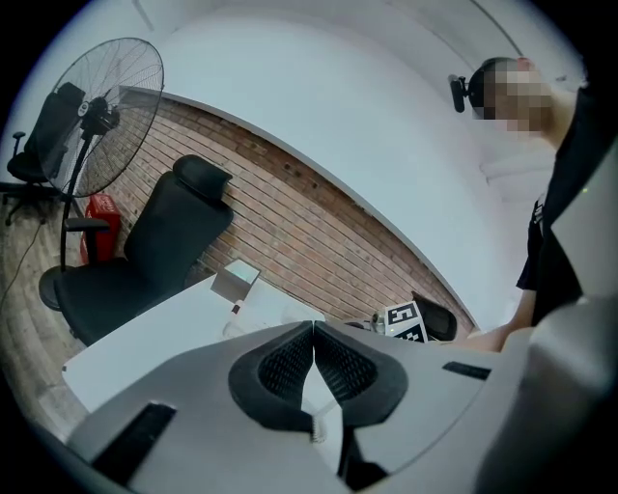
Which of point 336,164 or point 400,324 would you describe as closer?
point 400,324

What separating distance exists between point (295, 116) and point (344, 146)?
0.309 metres

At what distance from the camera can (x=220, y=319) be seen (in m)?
0.360

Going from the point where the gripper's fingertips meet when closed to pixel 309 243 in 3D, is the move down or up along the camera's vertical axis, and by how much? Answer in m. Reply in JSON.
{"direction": "up", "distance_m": 0.080}

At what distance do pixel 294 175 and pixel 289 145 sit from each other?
176mm

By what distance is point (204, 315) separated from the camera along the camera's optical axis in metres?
0.332

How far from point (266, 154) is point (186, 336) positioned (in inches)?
35.61

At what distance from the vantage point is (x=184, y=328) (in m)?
0.253

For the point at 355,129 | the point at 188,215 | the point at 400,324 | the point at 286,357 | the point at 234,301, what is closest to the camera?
the point at 286,357

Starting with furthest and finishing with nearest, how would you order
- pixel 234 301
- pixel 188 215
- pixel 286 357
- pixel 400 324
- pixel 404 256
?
pixel 404 256
pixel 188 215
pixel 234 301
pixel 400 324
pixel 286 357

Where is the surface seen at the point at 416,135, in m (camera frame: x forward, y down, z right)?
(0.721, -0.777, 0.724)

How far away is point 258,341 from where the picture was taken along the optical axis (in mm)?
70

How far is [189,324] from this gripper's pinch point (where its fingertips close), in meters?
0.371

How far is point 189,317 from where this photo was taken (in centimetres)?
28.9

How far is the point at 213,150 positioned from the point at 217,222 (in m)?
0.495

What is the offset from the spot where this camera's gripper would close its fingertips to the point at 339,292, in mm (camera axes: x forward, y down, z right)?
(794, 234, 173)

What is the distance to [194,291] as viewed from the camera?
1.250 feet

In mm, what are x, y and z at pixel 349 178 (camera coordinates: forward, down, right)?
(702, -360, 196)

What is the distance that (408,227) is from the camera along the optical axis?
0.787 meters

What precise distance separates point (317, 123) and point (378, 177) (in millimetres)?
445

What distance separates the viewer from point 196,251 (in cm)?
60.0

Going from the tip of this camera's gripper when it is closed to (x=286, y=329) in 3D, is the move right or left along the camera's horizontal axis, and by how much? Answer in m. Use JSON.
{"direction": "left", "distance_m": 0.024}

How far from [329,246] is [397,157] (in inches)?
27.13

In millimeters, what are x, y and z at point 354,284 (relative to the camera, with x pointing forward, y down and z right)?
(915, 235, 285)

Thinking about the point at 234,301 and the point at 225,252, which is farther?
the point at 225,252

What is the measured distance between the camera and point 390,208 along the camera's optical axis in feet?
2.476
